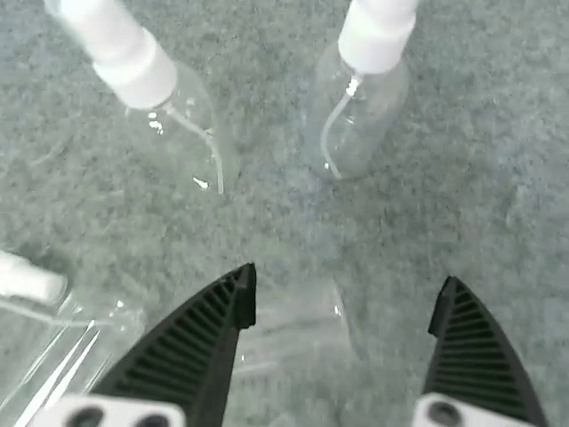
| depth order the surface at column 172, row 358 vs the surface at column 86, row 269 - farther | the surface at column 86, row 269 |
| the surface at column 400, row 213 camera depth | 25.3 cm |
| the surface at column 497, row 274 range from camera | 24.5 cm |
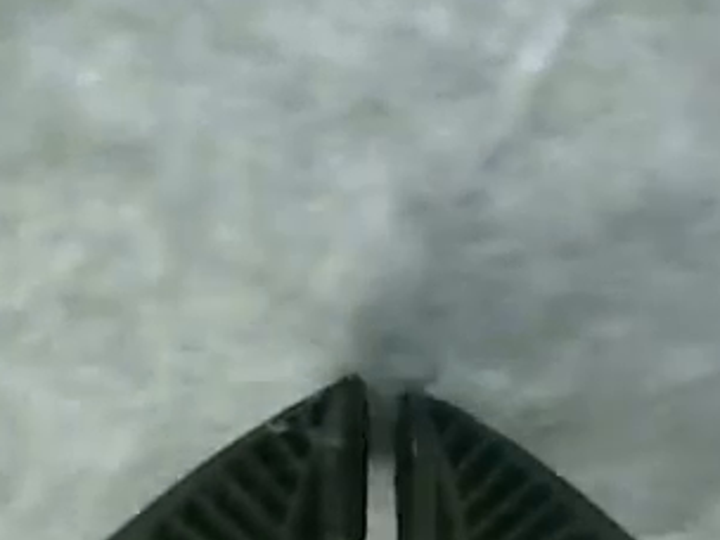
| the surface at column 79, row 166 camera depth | 11.7 cm |
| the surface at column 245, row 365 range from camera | 12.2 cm |
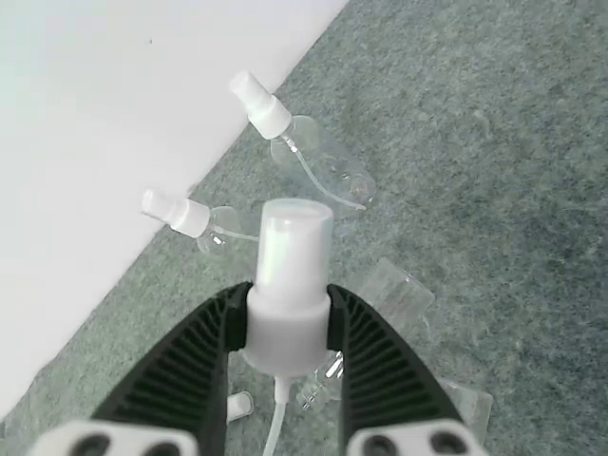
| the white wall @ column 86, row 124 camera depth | 38.0 cm |
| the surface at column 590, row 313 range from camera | 20.5 cm |
